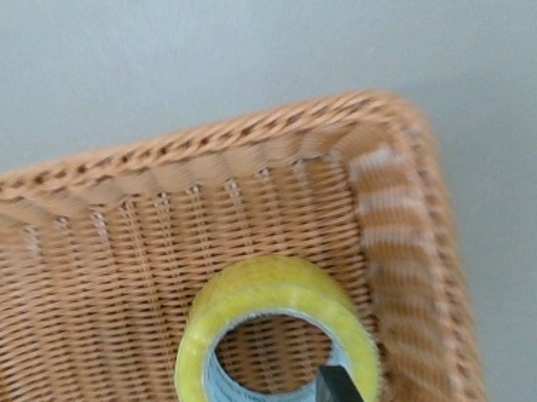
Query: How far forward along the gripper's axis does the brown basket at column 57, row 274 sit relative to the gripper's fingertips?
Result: Estimated 7.3 in.
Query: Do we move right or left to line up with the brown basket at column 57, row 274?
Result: Left, no doubt.
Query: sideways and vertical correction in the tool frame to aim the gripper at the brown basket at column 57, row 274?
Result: Move the gripper 2.9 in to the left and 0.8 in down.
